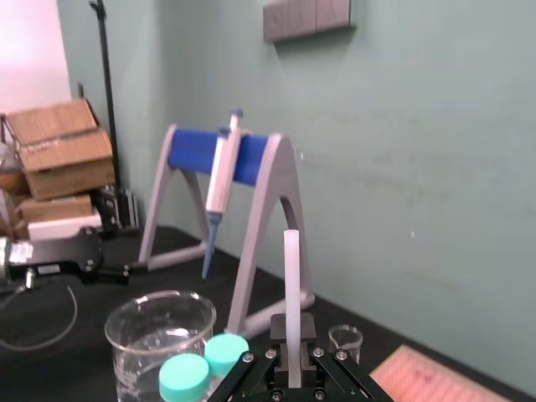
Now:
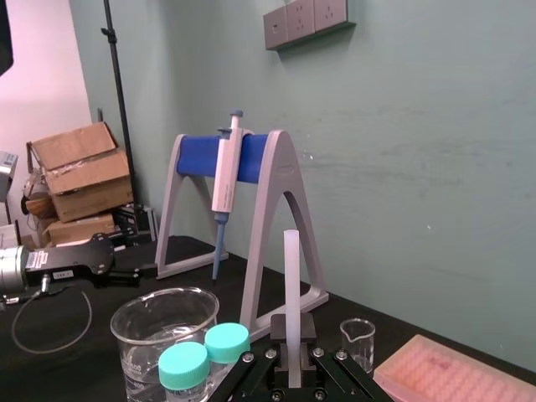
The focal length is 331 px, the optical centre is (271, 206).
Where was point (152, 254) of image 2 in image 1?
[137, 244]
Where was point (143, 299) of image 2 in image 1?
[136, 302]
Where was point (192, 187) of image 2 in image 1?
[176, 174]
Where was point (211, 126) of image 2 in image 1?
[200, 113]
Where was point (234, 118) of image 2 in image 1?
[234, 117]
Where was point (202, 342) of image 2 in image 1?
[202, 355]
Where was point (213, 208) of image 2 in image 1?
[208, 208]
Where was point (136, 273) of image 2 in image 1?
[125, 271]
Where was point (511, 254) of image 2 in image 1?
[488, 265]
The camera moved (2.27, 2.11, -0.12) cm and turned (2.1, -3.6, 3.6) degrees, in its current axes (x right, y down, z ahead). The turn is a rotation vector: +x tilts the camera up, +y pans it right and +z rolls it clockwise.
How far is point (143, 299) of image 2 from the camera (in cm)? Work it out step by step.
In image 1: (136, 302)
Lens distortion: small
With the camera's turn undone = (136, 302) rotated by (-2.1, 3.6, -3.6) degrees = (165, 321)
Parallax in x = 165 − 143 = 22 px
Pixels from centre = 165 − 271 = -106 px
Depth = (focal length × move right − pixels from centre × move ahead) / parallax = (331 × 2.27 − (-106) × (-0.12)) / 22 = (751.37 − 12.72) / 22 = 738.65 / 22 = 33.6 cm
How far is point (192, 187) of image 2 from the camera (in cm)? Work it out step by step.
In image 1: (176, 174)
Lens distortion: small
With the camera's turn undone = (176, 174) rotated by (-2.1, 3.6, -3.6) degrees = (197, 192)
Parallax in x = 197 − 192 = 5 px, too small to triangulate
Depth by eye ≈ 145.4 cm
